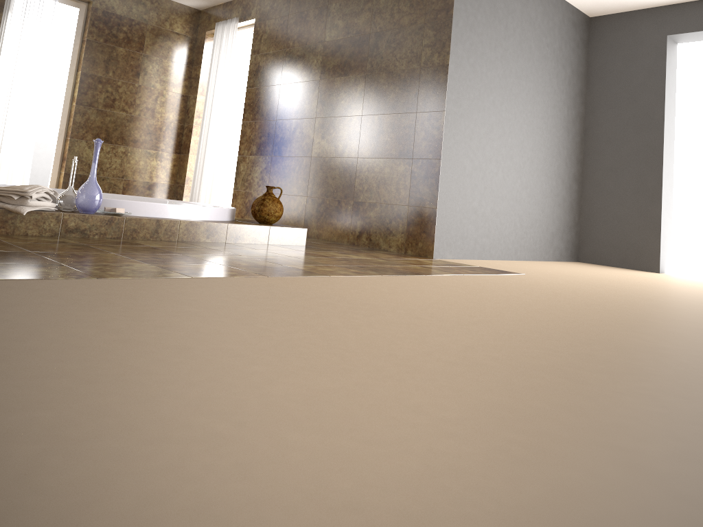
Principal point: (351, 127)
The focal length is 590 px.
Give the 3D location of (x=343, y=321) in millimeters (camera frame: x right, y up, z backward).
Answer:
(-21, -520, -1586)

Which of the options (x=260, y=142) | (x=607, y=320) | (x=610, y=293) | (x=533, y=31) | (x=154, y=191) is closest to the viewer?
(x=607, y=320)

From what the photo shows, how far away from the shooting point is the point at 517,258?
5022mm

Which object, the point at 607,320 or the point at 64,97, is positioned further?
the point at 64,97

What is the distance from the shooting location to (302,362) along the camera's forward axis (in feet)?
3.73

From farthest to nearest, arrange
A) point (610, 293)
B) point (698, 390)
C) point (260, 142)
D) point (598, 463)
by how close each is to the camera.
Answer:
point (260, 142)
point (610, 293)
point (698, 390)
point (598, 463)

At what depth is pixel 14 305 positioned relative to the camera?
1371mm

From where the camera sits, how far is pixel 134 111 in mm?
6652

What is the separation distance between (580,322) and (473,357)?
0.83 metres

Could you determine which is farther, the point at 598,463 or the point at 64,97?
the point at 64,97

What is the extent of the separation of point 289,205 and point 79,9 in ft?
10.5

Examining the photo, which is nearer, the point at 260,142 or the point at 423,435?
the point at 423,435

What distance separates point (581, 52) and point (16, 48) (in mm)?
5603

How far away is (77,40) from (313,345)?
19.6 feet

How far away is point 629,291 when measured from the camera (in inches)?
128

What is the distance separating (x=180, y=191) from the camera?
6886 mm

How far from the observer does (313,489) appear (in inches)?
25.1

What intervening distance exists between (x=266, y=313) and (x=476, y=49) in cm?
348

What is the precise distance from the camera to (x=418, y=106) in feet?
14.9

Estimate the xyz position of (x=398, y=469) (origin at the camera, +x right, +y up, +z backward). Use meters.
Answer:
(0.06, -0.41, -0.71)

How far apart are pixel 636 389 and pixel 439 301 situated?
0.99 metres

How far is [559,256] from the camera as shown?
5.56m

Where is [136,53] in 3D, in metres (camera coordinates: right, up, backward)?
(-2.42, 0.83, -6.69)
